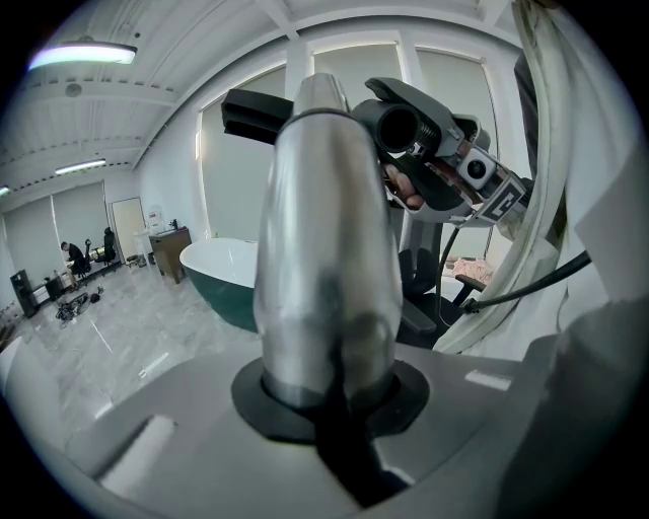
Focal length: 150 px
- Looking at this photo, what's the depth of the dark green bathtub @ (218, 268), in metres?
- That's 1.100 m.
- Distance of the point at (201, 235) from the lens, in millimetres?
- It's roughly 1985 mm from the lens.
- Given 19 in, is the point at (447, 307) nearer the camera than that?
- no
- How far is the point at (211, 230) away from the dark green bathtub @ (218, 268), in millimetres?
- 1381 mm
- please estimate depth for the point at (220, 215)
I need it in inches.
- Somewhere near 73.9 in.
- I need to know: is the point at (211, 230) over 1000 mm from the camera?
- yes
